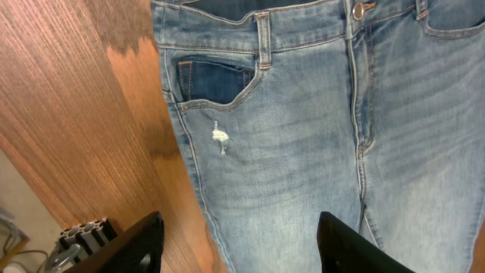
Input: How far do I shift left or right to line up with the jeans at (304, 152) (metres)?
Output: 0.077 m to the right.
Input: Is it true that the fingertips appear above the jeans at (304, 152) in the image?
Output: No.
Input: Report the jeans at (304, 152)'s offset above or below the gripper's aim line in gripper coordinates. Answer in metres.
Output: 0.082 m down.
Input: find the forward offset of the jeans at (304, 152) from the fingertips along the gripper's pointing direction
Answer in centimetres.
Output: About 20.2 cm.
